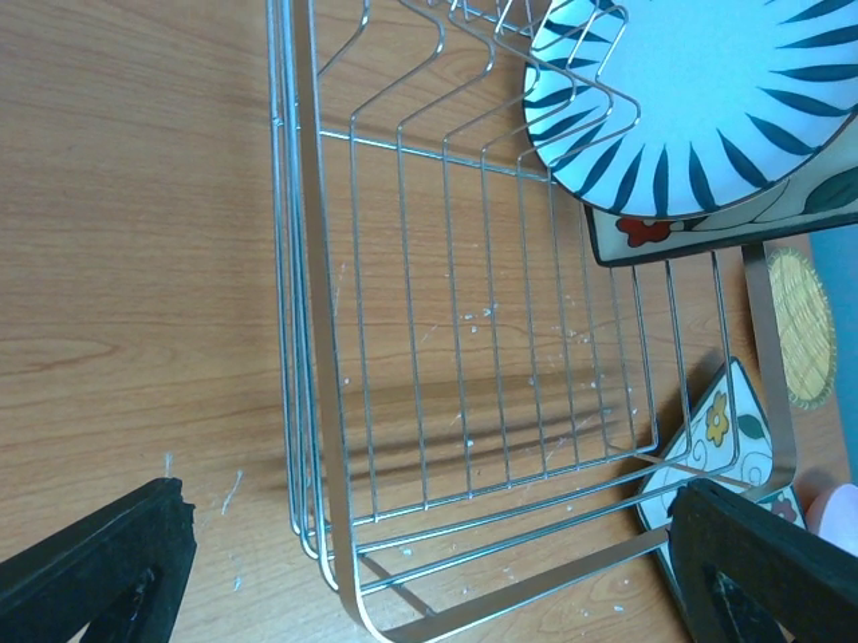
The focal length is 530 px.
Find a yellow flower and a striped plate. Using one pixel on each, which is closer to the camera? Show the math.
Yellow flower: pixel (716, 418), depth ≈ 46.7 cm
Striped plate: pixel (743, 86), depth ≈ 30.6 cm
Compare the depths: 30.6 < 46.7
Answer: striped plate
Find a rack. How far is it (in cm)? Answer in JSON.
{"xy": [484, 409], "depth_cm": 33.4}
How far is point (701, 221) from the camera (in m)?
0.332
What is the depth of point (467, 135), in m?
0.358
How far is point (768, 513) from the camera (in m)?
0.076
